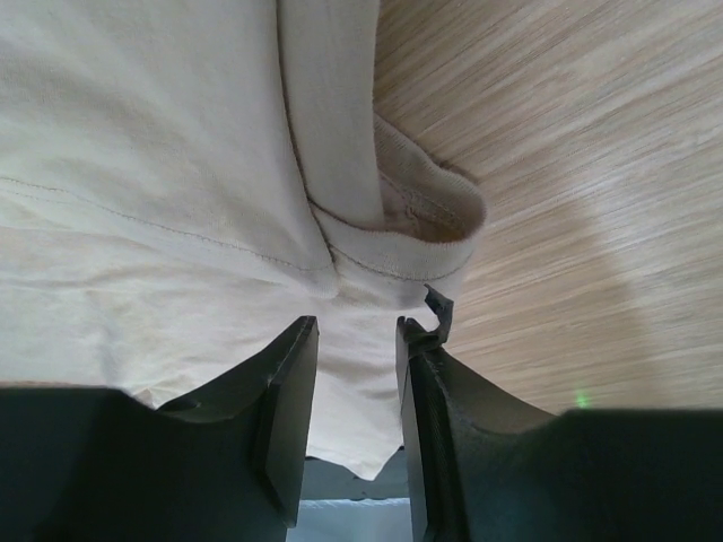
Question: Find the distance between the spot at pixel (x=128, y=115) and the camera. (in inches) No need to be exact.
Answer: 5 inches.

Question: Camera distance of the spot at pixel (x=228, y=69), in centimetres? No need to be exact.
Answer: 11 centimetres.

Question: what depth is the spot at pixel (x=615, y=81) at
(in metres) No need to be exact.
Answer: 0.10 metres.

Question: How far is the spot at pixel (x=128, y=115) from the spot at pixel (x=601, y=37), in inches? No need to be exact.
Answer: 5 inches.

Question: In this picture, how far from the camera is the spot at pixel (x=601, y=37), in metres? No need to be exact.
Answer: 0.10 metres.

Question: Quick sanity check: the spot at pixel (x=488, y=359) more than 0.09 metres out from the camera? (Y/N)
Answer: Y.

